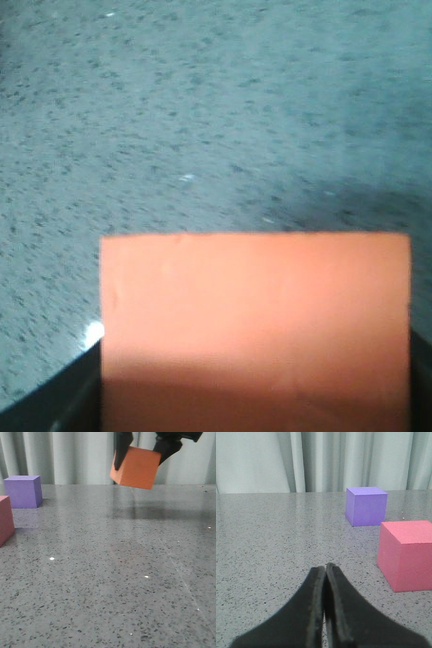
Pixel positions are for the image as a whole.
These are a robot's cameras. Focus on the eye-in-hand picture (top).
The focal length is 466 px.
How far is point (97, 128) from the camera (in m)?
0.234
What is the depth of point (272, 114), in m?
0.220
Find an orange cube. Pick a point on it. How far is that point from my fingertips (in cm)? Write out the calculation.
Where the fingertips would meet: pixel (265, 345), depth ≈ 11.7 cm
Orange cube: pixel (254, 332), depth ≈ 8.7 cm
Forward = object depth - fingertip depth = 8.7 - 11.7 = -3.0 cm
Right of the fingertips ≈ -0.3 cm
Down from the fingertips ≈ -1.0 cm
Distance = √(forward² + right² + down²) = √((-3.0)² + (-0.3)² + (-1.0)²) = 3.2 cm
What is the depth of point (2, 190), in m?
0.238
